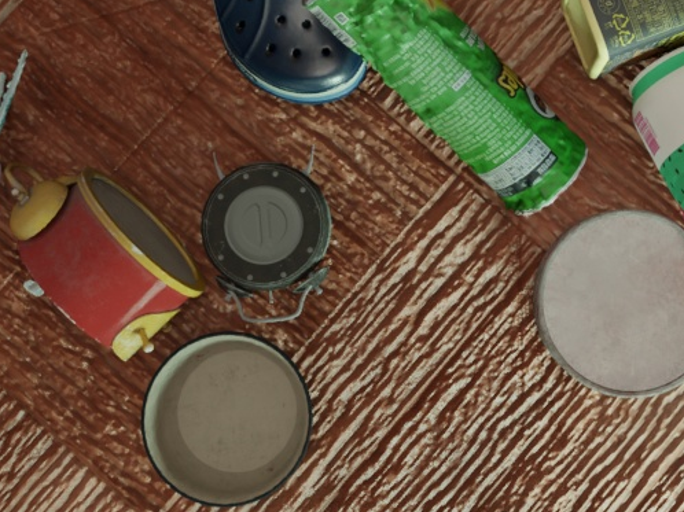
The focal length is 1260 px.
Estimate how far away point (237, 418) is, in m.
0.848
